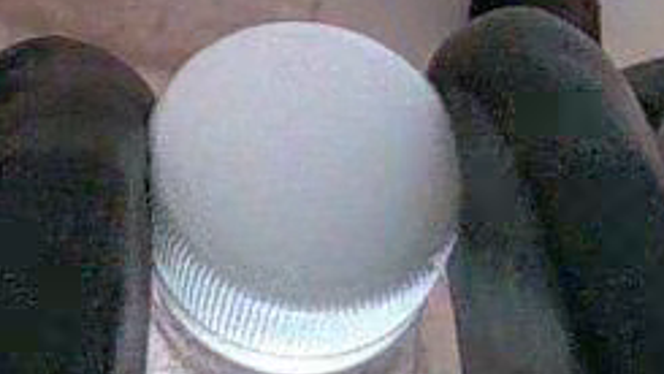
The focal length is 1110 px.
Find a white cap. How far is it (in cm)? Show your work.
Location: (304, 163)
Edge pixels: (299, 22), (309, 371)
Apparent size = sqrt((309 - 299)^2 + (371 - 22)^2) = 349 px
Physical size: about 3.1 cm
Depth = focal length * physical size / apparent size = 1110 * 3.1 / 349 = 9.9 cm
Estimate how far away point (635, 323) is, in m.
0.063
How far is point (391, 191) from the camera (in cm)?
9.2
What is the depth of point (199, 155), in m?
0.093
